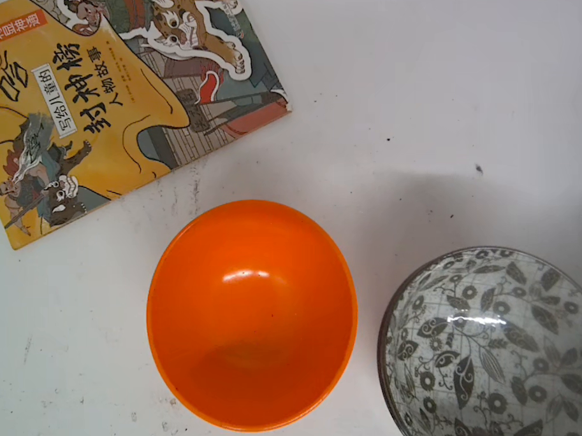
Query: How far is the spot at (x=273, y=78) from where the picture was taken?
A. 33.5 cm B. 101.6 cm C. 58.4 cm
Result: A
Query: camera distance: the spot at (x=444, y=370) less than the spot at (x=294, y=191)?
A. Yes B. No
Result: A
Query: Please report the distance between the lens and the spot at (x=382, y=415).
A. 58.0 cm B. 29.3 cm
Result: B
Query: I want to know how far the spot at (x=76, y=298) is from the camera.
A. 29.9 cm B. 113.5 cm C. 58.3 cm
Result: A
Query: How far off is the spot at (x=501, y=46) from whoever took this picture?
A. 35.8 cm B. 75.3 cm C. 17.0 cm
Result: A
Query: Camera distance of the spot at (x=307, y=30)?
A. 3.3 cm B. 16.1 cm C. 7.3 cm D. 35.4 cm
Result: D
